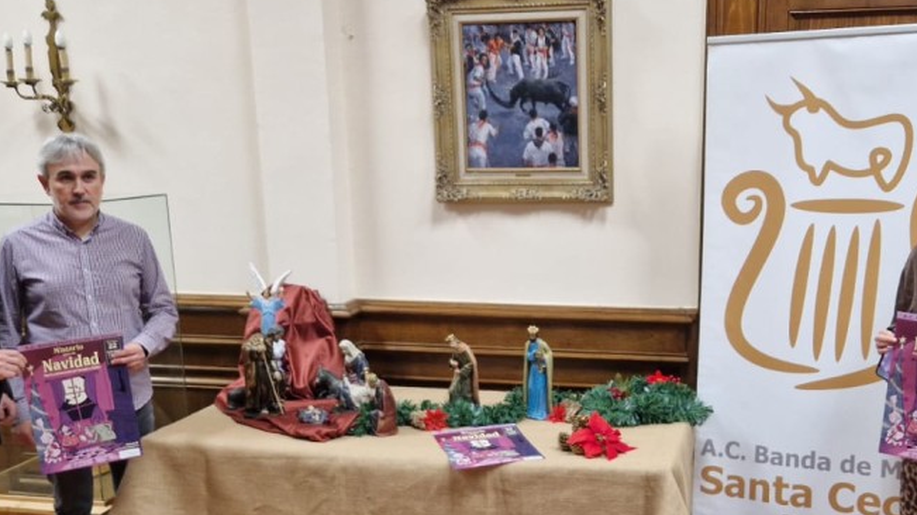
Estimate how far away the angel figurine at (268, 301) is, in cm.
295.9
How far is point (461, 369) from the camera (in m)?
3.09
